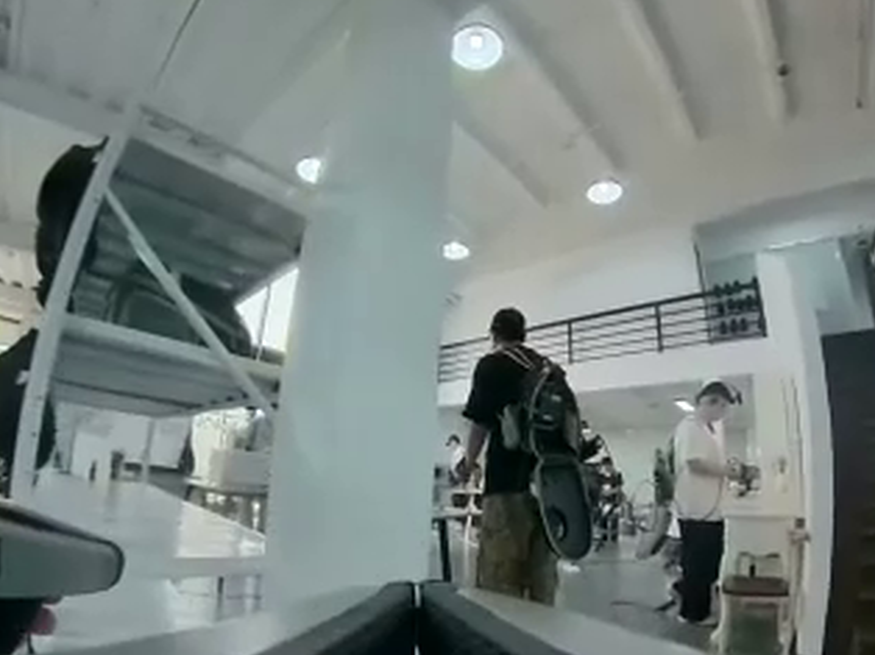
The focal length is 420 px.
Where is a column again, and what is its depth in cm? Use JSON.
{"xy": [363, 319], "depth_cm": 73.6}
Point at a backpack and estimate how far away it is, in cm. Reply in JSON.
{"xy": [550, 408], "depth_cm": 176.3}
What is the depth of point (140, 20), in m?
1.163
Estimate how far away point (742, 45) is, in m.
3.514
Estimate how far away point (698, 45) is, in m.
3.716
